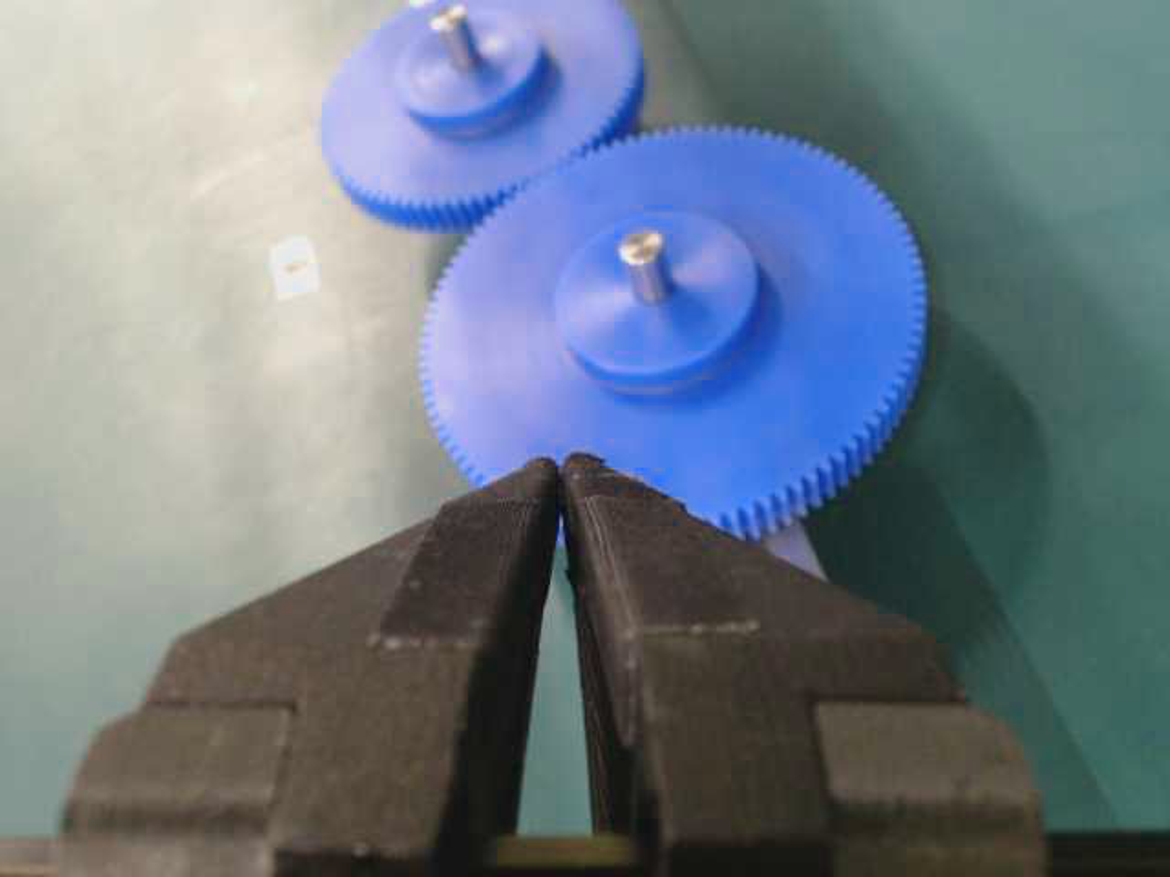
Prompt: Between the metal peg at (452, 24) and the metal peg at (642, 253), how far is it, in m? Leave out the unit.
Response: 0.131

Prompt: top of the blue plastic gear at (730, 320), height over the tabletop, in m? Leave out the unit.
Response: 0.076

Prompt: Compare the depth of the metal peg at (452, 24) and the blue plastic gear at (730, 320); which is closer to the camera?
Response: blue plastic gear

